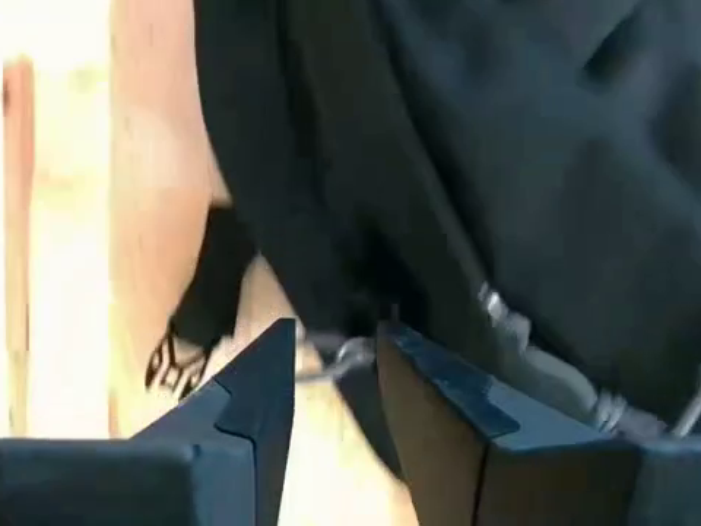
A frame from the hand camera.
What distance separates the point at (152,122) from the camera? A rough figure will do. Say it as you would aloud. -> Twenty-one centimetres.
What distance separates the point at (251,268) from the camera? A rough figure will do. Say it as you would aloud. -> Twenty-two centimetres.
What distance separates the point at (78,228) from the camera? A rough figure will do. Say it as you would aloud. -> Twenty-one centimetres.
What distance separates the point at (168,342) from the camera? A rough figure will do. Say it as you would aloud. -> Twenty-two centimetres.
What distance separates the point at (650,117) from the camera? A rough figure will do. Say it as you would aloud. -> Twenty-two centimetres.
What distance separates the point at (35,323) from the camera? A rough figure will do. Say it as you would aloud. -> Twenty-one centimetres.
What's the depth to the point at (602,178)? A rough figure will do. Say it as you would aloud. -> Twenty centimetres.
